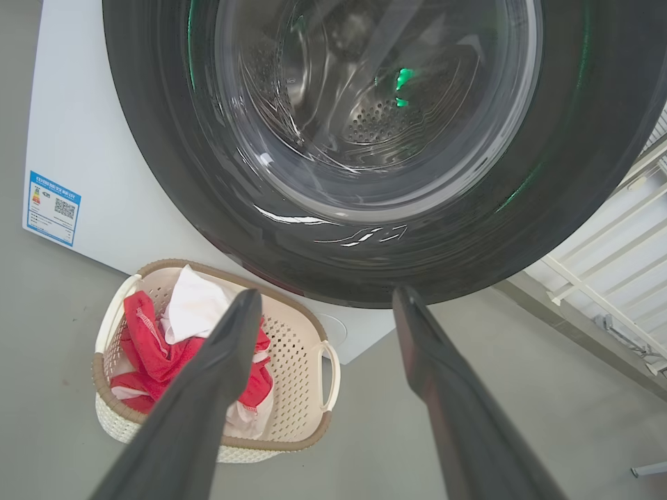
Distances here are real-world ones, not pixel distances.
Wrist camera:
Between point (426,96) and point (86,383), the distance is 57 centimetres.
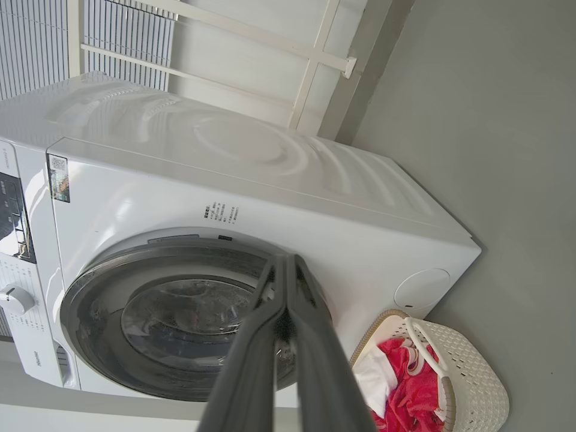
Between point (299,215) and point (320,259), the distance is 10 centimetres.
